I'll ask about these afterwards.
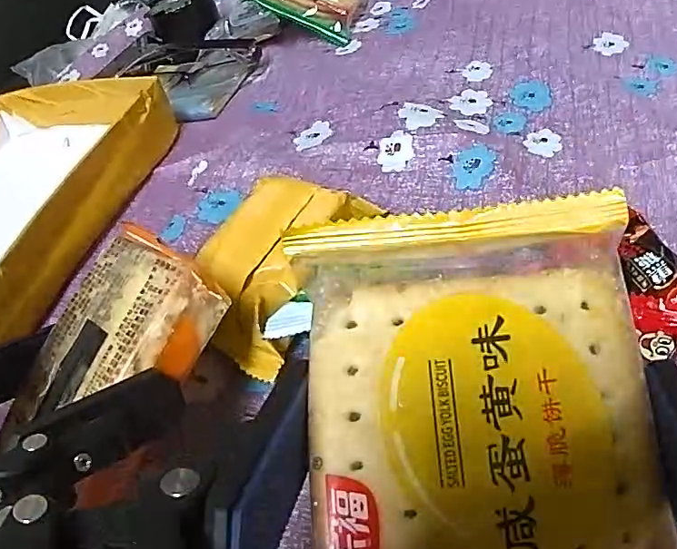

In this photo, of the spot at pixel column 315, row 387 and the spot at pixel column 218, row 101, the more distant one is the spot at pixel column 218, row 101.
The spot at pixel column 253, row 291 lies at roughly 7.6in from the camera.
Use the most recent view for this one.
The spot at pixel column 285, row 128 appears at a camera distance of 12.1in.
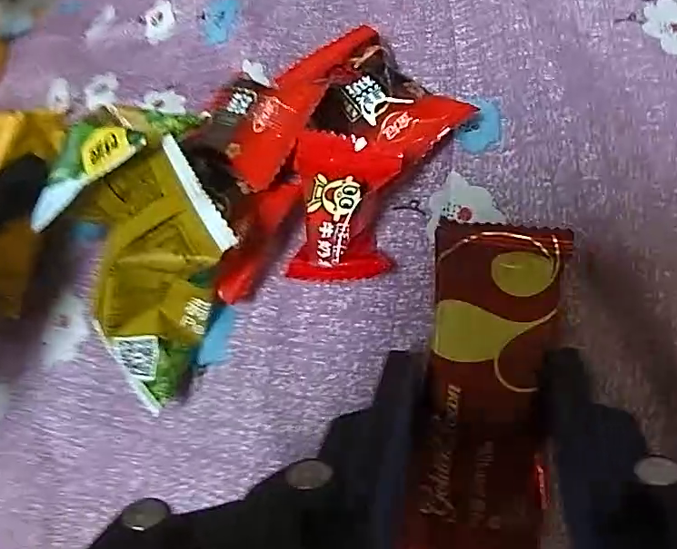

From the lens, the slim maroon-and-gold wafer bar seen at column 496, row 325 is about 4.7in away.
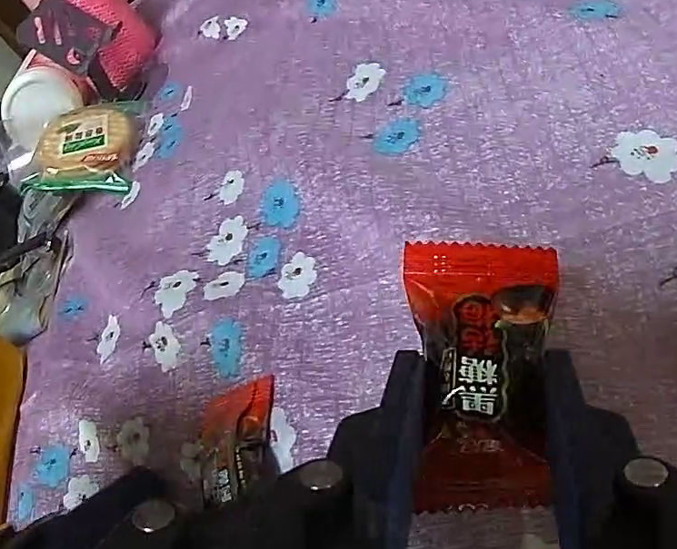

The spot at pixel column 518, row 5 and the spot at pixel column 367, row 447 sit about 8.9in from each other.
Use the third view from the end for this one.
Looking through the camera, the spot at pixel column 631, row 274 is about 6.4in away.
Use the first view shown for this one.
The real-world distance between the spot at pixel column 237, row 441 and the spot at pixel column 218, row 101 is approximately 11.8in.
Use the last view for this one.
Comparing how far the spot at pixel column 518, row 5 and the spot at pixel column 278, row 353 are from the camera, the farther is the spot at pixel column 518, row 5.
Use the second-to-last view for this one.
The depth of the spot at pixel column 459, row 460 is 4.5in.
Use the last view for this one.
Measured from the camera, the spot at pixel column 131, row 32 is 17.9in away.
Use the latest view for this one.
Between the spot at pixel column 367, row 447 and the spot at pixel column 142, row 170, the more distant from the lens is the spot at pixel column 142, row 170.
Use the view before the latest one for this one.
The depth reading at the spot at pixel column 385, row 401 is 4.1in.
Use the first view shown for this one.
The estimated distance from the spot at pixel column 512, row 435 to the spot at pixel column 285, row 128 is 9.7in.
